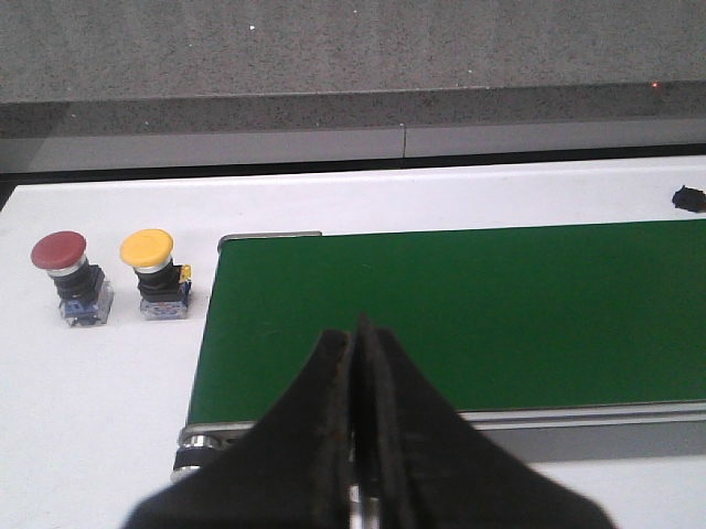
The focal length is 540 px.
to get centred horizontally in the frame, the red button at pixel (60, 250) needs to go right.
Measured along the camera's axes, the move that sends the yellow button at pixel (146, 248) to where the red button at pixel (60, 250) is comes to 0.062 m to the left, 0.002 m down and 0.001 m back.
